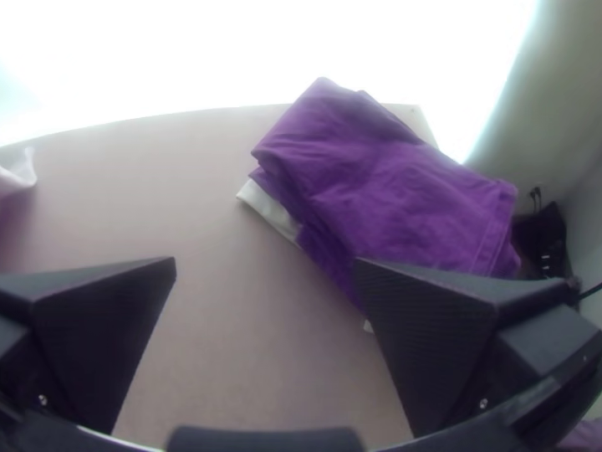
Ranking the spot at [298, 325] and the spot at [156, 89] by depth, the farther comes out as the spot at [156, 89].
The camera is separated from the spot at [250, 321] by 0.32m.
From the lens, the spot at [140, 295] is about 0.08m away.
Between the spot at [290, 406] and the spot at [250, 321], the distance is 0.11m.
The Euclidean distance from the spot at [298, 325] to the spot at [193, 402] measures 0.16m.
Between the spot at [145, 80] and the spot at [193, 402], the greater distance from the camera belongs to the spot at [145, 80].
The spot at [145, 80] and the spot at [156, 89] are 0.04m apart.
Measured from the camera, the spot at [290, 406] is 0.27m away.
